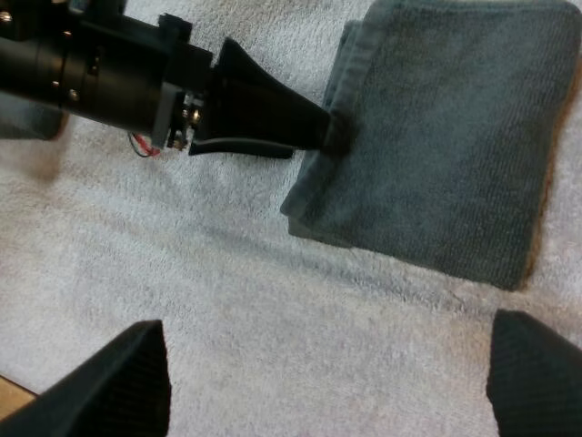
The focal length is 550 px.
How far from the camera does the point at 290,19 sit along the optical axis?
409 mm

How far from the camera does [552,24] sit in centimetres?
30.8

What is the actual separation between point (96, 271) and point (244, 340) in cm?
15.1

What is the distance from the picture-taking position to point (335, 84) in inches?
14.38

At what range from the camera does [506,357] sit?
0.101 metres

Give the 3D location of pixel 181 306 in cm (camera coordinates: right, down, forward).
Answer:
(-8.3, 5.7, 39.9)

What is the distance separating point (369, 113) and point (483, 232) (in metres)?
0.104

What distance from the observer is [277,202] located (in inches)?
15.08

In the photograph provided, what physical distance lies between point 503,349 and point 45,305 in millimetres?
438

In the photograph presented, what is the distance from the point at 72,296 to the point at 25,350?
0.210ft

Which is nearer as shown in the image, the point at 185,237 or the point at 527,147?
the point at 527,147

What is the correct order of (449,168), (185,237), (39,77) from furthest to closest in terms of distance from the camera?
(185,237) → (449,168) → (39,77)

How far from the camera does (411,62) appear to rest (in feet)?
1.129

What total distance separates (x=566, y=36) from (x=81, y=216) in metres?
0.377

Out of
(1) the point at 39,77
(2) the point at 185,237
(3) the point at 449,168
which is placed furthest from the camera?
(2) the point at 185,237

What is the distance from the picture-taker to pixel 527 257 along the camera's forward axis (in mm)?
296

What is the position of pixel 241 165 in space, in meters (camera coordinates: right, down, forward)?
(-0.041, -0.045, 0.402)

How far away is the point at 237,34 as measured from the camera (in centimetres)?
43.0

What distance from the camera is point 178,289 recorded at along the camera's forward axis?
0.404 meters

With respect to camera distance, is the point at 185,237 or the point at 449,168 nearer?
the point at 449,168

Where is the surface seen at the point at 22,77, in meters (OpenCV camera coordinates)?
(-0.127, -0.069, 0.257)

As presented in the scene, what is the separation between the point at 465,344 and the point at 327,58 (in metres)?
0.212

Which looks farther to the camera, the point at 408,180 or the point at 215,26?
the point at 215,26
